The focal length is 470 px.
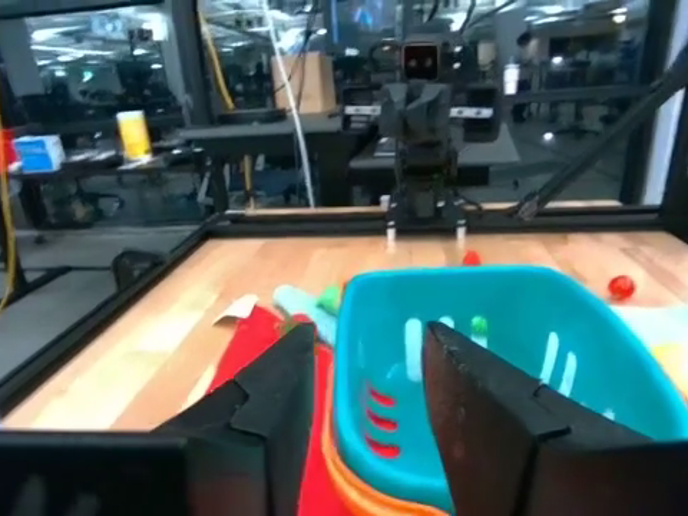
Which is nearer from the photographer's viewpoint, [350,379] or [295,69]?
[350,379]

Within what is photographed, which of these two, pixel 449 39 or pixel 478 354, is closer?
pixel 478 354

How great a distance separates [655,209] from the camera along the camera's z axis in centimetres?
71.7

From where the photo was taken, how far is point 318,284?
1.887 ft

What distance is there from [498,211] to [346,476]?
2.033 ft

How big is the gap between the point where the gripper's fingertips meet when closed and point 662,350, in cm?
32.5

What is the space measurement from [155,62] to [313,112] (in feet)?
9.12

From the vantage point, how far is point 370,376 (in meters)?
0.37

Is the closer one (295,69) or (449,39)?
(449,39)

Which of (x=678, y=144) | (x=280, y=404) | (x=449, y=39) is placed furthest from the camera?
(x=678, y=144)

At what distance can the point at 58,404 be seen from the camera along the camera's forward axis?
0.37 metres

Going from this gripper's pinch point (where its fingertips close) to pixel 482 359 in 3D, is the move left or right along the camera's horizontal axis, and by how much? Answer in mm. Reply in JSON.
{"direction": "right", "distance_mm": 18}

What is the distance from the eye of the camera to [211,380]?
0.40 m

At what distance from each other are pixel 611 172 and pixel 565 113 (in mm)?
591

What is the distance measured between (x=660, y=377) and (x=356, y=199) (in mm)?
882

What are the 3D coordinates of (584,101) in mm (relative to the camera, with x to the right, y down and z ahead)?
(1858, -1217, 3647)

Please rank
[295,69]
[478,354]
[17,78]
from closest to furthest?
[478,354] < [295,69] < [17,78]

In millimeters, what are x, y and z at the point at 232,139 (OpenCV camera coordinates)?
(-270, -286, 1119)

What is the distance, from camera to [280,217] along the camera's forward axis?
81.7 centimetres

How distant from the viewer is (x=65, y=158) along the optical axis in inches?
81.12

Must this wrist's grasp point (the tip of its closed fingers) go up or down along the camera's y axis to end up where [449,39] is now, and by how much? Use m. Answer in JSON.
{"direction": "up", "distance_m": 0.271}

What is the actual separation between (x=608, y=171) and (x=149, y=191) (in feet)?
11.64

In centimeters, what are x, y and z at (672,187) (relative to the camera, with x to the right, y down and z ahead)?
(46.8, -10.1, 67.1)

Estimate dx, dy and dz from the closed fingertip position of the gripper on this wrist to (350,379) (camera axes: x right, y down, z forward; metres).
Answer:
(-0.003, 0.044, 0.135)

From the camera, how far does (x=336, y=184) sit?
106.5 cm

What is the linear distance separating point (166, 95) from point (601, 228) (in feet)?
11.45

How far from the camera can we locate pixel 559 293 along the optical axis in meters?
0.33
